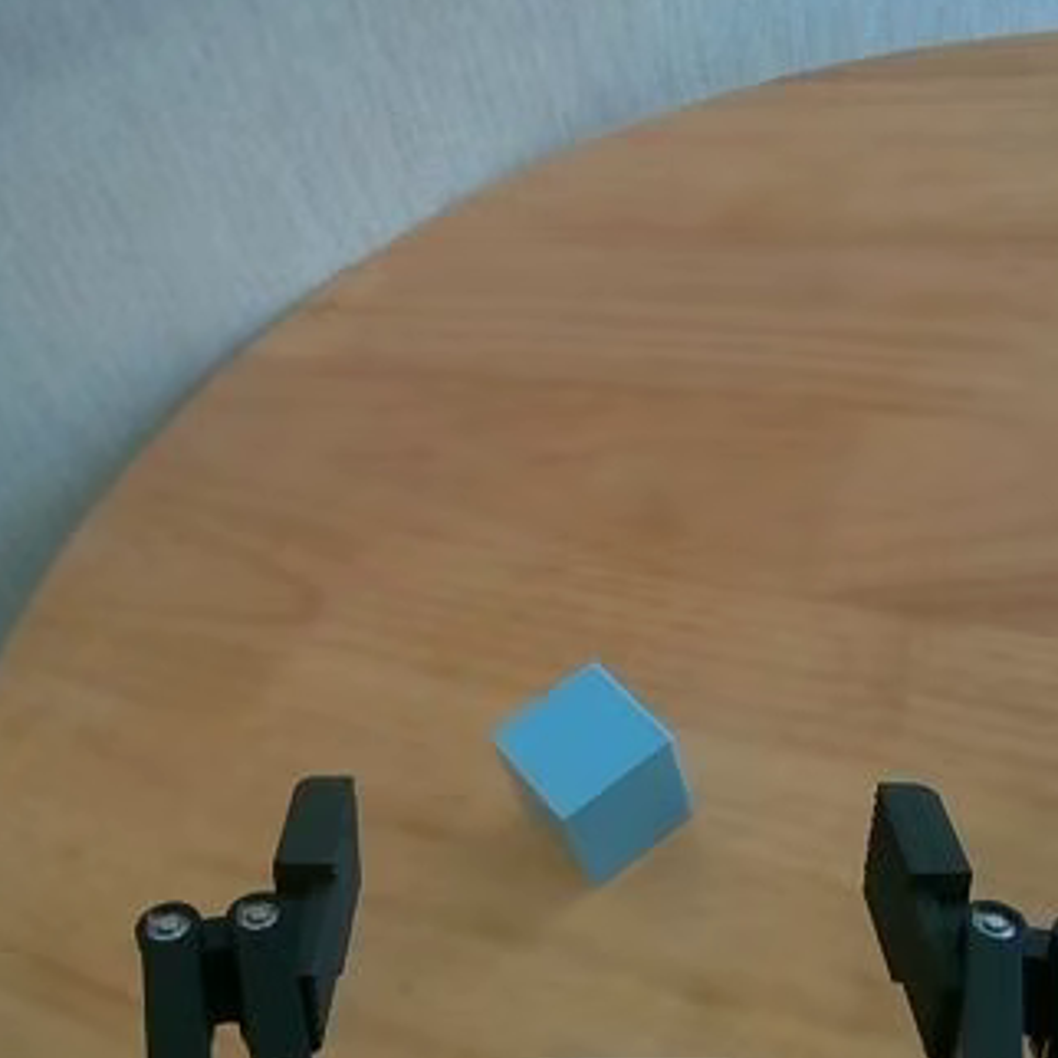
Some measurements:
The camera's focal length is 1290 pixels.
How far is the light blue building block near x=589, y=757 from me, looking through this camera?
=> 28 centimeters
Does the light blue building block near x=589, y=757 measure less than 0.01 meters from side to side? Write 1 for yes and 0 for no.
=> 0
